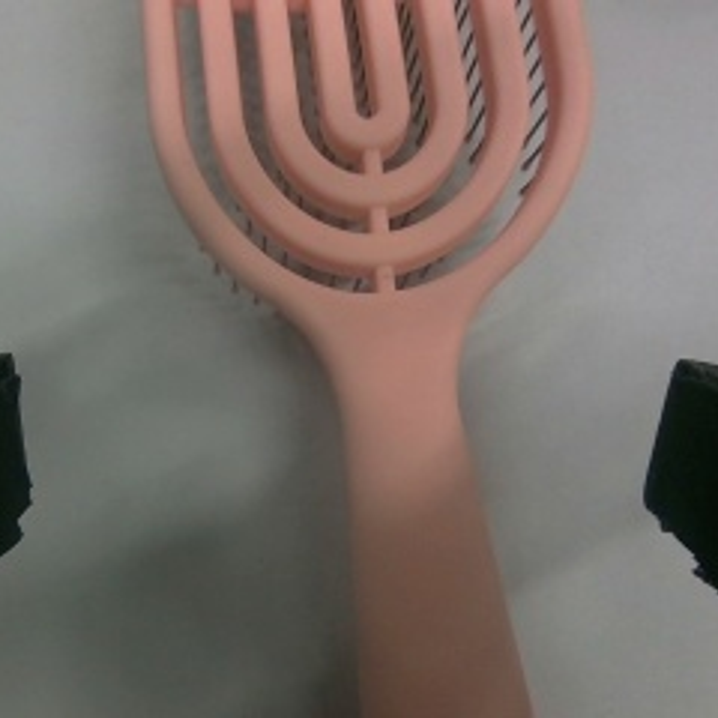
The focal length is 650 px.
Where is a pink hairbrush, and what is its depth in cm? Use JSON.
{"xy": [378, 109], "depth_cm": 10.9}
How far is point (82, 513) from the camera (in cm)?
12.8
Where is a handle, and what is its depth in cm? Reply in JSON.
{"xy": [441, 665], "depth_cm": 9.3}
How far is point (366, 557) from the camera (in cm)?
9.7
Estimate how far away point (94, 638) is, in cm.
12.3
